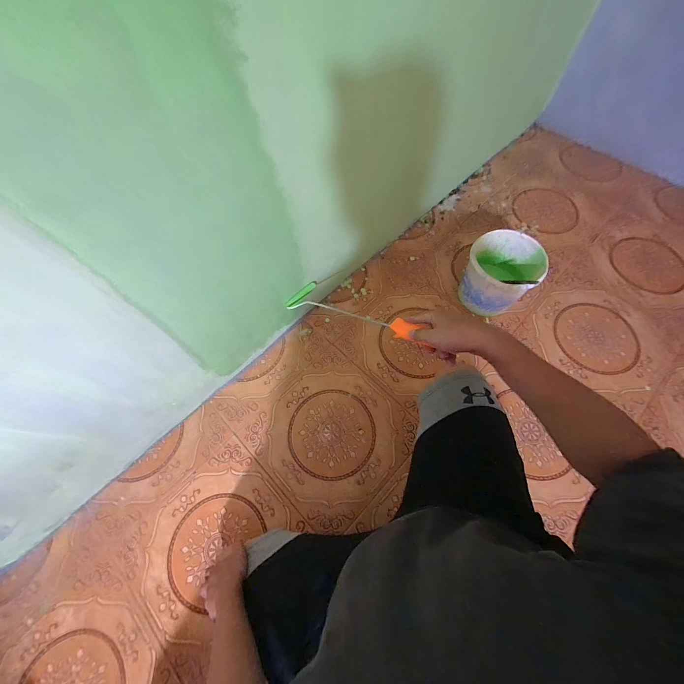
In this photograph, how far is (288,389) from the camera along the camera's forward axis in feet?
3.02

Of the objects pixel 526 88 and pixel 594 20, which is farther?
pixel 526 88

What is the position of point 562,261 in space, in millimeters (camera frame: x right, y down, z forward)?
(780, -285, 1049)

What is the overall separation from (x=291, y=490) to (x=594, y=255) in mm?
1319

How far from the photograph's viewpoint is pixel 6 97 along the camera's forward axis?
0.30m

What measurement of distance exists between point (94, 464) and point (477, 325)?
92.1 centimetres

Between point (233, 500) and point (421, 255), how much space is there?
1004mm

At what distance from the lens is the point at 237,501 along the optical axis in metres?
0.79

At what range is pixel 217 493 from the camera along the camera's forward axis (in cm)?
80.7

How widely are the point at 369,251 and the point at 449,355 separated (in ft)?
2.40

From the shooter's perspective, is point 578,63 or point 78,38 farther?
point 578,63

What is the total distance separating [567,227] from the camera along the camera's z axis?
1.13 metres

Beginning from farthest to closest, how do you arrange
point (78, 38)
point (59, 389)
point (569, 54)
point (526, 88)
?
point (526, 88), point (569, 54), point (59, 389), point (78, 38)

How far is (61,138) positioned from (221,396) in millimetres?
696

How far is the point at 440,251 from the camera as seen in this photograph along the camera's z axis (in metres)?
1.13

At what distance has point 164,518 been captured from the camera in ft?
2.57

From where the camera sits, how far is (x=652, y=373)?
86.8 centimetres

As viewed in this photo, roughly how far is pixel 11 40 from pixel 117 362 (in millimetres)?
464

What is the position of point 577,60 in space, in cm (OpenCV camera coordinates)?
(97.6, -116.5, 122.6)

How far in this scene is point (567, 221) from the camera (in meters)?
1.14

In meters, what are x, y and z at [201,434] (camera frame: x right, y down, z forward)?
(-0.412, 0.271, 0.867)

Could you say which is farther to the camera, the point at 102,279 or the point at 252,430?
the point at 252,430

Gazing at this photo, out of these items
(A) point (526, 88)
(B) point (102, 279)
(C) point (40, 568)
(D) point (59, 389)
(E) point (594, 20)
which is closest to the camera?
(B) point (102, 279)
